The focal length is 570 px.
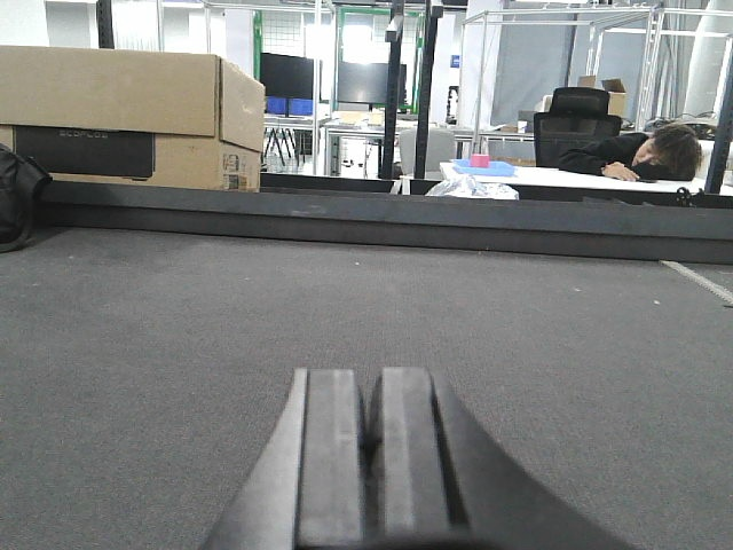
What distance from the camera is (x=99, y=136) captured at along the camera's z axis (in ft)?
3.105

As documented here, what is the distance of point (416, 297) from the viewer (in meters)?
0.696

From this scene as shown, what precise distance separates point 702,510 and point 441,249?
599 mm

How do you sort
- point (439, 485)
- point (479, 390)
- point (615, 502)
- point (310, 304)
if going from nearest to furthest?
point (439, 485) → point (615, 502) → point (479, 390) → point (310, 304)

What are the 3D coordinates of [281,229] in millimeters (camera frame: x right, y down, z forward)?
(-136, -44, 941)

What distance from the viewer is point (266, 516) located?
75 mm

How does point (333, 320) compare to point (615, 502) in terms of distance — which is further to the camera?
point (333, 320)

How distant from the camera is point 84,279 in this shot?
0.717 m

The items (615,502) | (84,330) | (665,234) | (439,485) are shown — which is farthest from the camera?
(665,234)

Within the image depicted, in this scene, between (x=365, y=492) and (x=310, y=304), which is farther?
(x=310, y=304)

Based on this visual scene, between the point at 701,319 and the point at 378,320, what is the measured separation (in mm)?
378

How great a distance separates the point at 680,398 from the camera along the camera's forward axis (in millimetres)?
481

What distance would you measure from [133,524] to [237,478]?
0.065 meters

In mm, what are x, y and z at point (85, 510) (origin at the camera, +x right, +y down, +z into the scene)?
(-161, 147, 332)

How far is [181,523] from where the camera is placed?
324 millimetres

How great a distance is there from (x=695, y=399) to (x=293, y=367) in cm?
34.3

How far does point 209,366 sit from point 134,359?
7.0cm

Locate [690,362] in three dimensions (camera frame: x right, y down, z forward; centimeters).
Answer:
(31.3, 10.2, 54.7)

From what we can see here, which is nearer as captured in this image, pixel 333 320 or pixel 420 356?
pixel 420 356

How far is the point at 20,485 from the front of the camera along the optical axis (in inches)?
13.81

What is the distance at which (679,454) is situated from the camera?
1.322 ft

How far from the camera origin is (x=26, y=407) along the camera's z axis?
0.435m

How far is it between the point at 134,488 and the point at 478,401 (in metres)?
0.260
